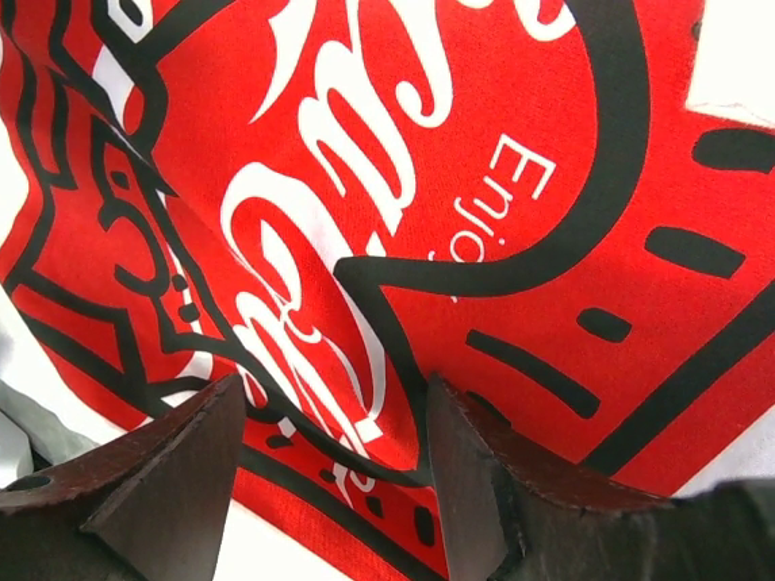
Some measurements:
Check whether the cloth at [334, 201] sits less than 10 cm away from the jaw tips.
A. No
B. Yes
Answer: B.
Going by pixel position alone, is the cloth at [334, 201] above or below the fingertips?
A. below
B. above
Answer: B.
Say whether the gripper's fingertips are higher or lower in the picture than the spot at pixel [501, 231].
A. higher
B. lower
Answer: B.
